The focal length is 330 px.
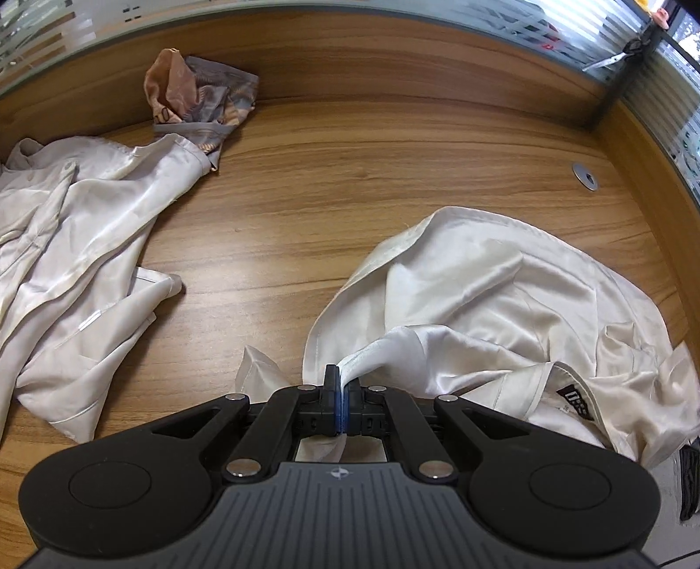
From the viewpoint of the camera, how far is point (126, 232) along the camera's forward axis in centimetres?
26.1

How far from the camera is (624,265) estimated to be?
37.7 cm

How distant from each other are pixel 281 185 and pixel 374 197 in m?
0.096

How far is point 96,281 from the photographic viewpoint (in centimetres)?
23.8

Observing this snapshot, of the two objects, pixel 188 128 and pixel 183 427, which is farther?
pixel 188 128

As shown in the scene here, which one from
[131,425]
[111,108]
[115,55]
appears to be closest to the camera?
[131,425]

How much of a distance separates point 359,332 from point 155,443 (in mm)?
197

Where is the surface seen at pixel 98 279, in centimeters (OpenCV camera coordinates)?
(-23.1, -0.6, 23.8)

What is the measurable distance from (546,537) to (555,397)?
0.777ft

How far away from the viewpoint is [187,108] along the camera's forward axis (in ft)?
0.999

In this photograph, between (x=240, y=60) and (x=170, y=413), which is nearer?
(x=170, y=413)

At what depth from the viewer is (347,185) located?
33.2cm

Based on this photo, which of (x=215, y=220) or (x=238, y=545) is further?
(x=215, y=220)

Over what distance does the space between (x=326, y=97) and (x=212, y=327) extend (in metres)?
0.332

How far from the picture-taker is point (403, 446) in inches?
2.65

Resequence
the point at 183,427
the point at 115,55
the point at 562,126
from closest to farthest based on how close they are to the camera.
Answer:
the point at 183,427, the point at 115,55, the point at 562,126

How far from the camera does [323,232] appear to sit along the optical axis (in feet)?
0.997

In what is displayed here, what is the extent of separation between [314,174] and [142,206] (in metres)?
0.184

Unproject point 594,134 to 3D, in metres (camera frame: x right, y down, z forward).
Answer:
(0.545, -0.337, 0.525)

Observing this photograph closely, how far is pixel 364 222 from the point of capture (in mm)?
315

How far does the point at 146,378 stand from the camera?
22.3 centimetres

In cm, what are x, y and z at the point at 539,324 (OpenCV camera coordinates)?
(17.8, 3.6, 27.1)

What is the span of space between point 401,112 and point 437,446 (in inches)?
17.16
